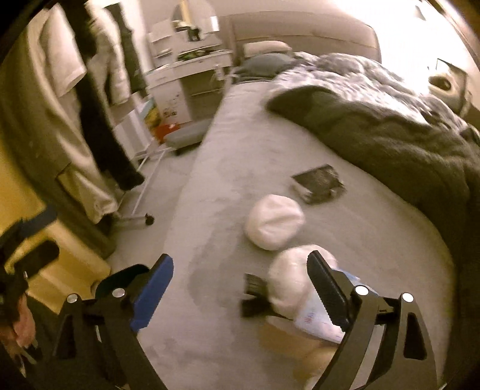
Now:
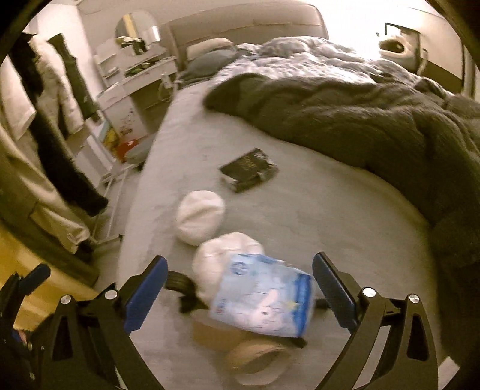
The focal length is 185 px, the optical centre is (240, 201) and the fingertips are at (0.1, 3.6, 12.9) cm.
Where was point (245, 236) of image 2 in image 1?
[324, 250]
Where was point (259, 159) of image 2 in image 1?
[332, 176]
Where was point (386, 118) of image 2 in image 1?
[444, 166]
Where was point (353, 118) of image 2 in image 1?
[417, 159]
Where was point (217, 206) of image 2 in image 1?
[299, 215]
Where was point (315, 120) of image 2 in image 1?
[384, 151]
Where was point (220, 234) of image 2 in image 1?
[296, 244]
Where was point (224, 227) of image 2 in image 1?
[297, 237]
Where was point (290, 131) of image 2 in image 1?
[359, 156]
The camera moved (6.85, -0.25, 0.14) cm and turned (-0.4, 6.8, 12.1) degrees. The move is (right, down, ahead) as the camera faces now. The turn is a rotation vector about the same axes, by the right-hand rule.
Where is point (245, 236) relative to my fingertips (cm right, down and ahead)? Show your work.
Match in image 1: (324, 250)
Lens distortion: too large to triangulate
Depth by eye ≈ 17.9 cm
Right of the camera = (x - centre x) * depth / focal length = (245 - 240) * 17.9 / 185 = 0.5 cm
Down from the camera = (y - centre y) * depth / focal length = (236 - 201) * 17.9 / 185 = 3.4 cm
Offset = (right, down, depth) - fingertips = (0.5, 3.4, 17.9) - (0.1, 3.6, 12.9) = (0.4, -0.2, 5.0) cm
Between the fingers? no
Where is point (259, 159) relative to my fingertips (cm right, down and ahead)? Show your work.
Match in image 1: (332, 176)
Lens distortion: too large to triangulate
Depth by eye ≈ 26.6 cm
Right of the camera ≈ 2.9 cm
Down from the camera ≈ -6.3 cm
Offset = (right, down, depth) - fingertips = (2.9, -6.3, 26.6) - (0.1, 3.6, 12.9) = (2.8, -9.9, 13.7) cm
Between the fingers? no
